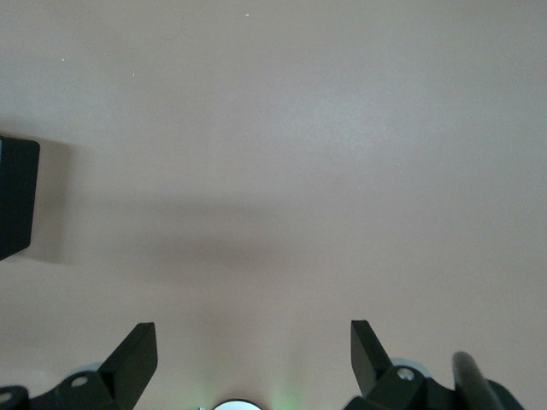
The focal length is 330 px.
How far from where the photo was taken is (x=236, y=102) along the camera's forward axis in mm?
625

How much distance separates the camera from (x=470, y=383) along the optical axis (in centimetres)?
10.7

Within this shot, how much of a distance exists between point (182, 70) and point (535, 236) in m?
0.752

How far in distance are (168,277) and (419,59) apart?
643mm

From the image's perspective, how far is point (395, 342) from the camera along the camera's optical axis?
68.4 centimetres

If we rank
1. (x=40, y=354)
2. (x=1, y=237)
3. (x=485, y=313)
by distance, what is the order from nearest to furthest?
1. (x=1, y=237)
2. (x=485, y=313)
3. (x=40, y=354)

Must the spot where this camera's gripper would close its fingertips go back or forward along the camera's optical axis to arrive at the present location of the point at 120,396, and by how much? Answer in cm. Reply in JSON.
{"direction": "back", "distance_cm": 4.6}

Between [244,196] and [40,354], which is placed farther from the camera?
[40,354]

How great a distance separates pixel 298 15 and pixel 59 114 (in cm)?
49.6

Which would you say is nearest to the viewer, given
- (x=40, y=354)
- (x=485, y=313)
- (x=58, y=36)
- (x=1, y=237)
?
(x=1, y=237)

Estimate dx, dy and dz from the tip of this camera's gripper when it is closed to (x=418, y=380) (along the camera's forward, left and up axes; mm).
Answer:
(-63, -55, 6)

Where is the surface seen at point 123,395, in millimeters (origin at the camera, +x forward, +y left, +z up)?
(120, 56, -69)

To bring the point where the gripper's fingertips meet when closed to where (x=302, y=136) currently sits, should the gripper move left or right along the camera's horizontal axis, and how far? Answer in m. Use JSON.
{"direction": "right", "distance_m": 0.061}

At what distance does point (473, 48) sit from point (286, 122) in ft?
1.193

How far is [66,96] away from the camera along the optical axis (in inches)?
25.01

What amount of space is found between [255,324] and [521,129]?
640 mm

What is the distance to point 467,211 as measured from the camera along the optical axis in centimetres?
63.8

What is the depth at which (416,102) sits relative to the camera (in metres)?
0.612

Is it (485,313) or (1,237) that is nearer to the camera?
(1,237)

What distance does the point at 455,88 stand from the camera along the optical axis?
606 millimetres

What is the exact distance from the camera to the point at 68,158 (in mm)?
653

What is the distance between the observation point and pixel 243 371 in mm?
707

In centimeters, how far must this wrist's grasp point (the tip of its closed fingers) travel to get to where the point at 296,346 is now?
58.2

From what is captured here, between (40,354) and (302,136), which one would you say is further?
(40,354)

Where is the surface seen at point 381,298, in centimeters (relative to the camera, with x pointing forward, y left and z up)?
(67.1, -21.6, -18.8)

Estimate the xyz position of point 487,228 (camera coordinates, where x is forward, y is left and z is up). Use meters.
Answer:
(0.641, -0.414, -0.043)

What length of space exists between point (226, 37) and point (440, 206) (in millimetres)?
518
